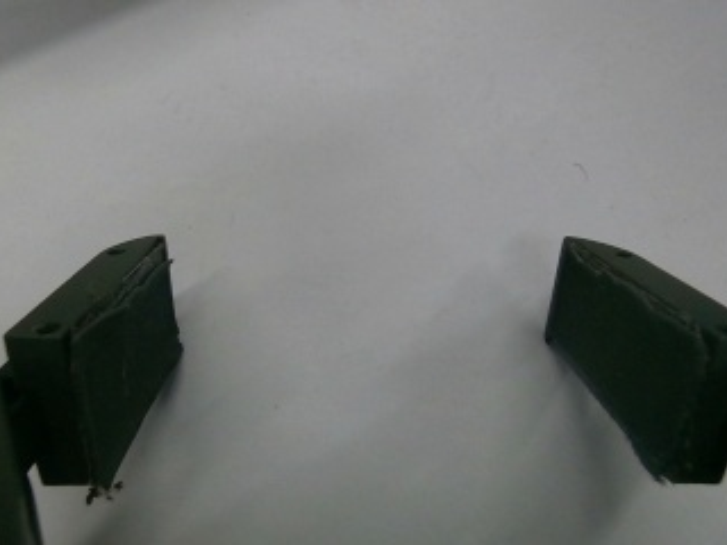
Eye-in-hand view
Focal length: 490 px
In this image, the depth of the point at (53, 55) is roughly 134 mm.
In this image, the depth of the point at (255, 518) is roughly 90 mm.
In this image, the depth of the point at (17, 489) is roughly 45 mm.
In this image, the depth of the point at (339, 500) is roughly 92 mm.
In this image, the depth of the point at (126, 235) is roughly 112 mm.
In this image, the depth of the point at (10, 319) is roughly 101 mm.
